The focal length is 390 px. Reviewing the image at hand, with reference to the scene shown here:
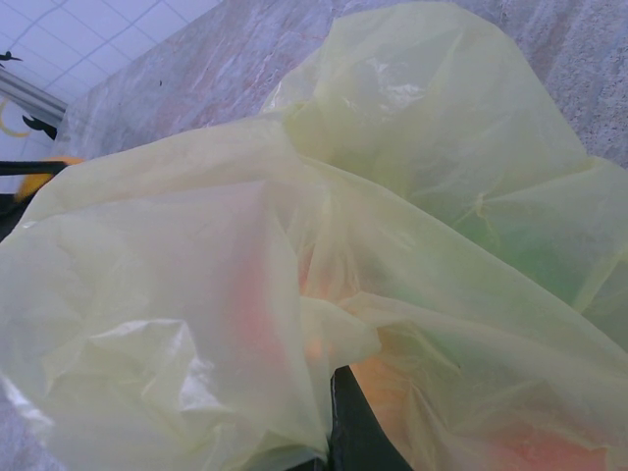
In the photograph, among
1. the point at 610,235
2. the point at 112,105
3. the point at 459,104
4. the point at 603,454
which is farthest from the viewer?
the point at 112,105

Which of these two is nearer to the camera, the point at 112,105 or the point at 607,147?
the point at 607,147

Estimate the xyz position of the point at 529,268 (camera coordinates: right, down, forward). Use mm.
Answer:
(101, 15, 182)

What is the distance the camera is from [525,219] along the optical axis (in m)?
0.184

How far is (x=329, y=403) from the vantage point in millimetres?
73

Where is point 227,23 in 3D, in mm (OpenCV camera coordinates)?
(-110, -260, 464)

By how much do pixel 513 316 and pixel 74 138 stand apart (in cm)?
74.5

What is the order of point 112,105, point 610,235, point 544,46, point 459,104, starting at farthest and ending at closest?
point 112,105, point 544,46, point 459,104, point 610,235

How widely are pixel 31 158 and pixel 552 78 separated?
0.883 metres

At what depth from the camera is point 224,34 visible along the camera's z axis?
0.459 meters

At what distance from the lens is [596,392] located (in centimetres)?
14.3

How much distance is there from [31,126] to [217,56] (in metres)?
0.545

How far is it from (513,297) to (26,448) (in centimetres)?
51.9

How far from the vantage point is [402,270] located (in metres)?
0.161

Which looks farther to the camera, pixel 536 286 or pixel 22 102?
pixel 22 102

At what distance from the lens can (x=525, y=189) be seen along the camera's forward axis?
187 millimetres

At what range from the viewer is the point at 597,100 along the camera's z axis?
194 mm

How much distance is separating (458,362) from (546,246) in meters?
0.073

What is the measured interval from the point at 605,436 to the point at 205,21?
1.870 feet

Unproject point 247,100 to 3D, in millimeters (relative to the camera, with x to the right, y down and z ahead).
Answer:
(-70, -135, 382)

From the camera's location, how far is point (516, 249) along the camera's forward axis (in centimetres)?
18.5

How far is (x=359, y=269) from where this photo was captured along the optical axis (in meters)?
0.160

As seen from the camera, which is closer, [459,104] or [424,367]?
[424,367]
